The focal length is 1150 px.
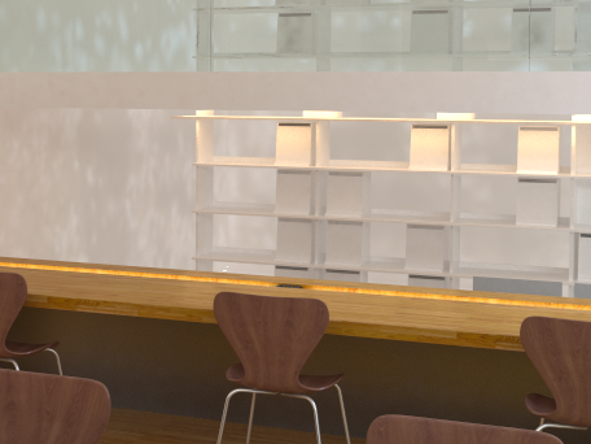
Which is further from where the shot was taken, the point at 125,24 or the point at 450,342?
the point at 125,24

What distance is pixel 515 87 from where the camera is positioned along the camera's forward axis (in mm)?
6155

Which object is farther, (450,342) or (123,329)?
(123,329)

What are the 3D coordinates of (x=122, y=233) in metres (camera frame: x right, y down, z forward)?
(-1.50, 0.10, 9.94)

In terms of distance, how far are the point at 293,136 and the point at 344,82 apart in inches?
58.9

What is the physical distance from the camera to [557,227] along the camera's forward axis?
24.1 ft

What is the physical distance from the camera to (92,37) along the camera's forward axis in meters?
6.97

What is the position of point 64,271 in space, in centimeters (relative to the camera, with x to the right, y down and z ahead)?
(-95, 21, 467)

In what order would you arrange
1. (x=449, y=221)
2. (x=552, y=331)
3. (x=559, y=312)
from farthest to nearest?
(x=449, y=221) > (x=559, y=312) > (x=552, y=331)

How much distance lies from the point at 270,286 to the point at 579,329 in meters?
1.42

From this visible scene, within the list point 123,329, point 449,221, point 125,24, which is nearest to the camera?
point 123,329

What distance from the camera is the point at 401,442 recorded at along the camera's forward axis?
2390mm

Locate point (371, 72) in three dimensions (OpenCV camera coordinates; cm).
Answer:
(42, -83, 637)

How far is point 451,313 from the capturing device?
3986mm

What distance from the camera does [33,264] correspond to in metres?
4.85

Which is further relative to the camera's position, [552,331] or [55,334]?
[55,334]

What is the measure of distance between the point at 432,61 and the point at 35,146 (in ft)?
11.1

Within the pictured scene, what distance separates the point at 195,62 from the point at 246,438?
315 centimetres

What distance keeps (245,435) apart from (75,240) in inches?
191

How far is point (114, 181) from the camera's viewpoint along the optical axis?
9.74 meters

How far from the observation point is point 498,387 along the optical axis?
443 cm

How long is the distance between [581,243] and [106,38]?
321 centimetres

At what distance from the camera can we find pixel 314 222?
796 centimetres
